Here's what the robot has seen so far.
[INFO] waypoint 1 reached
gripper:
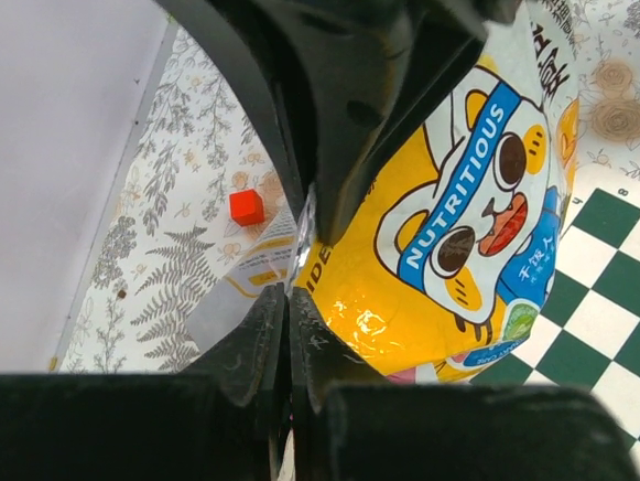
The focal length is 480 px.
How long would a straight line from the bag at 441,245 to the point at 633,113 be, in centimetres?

30.3 cm.

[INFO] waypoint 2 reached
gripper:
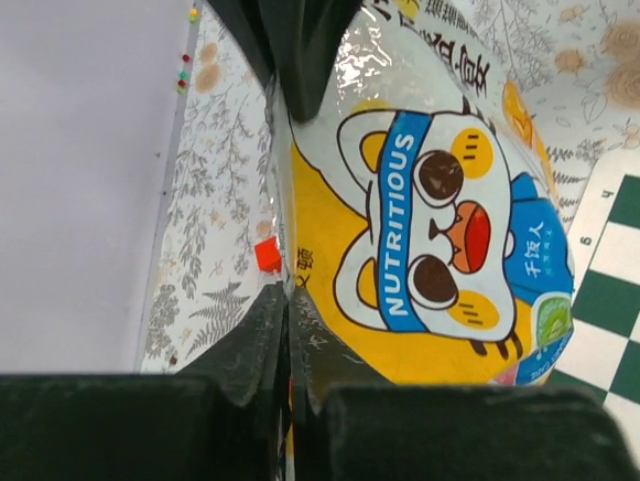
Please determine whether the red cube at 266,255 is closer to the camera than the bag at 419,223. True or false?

False.

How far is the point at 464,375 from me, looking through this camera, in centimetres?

18.5 cm.

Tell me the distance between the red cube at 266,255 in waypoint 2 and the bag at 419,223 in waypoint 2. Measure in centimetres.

25.7 cm.

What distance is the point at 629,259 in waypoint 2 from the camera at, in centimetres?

33.5 cm.

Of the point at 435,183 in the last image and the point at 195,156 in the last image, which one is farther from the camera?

The point at 195,156 in the last image.

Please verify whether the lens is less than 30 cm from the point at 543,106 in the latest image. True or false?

False.

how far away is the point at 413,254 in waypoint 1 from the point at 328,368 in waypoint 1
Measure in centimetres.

11.8 cm.

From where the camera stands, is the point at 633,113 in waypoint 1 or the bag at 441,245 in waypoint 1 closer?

The bag at 441,245 in waypoint 1.

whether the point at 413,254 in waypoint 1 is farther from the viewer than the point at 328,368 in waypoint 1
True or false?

True.

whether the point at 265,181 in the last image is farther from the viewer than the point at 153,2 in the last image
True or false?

False.

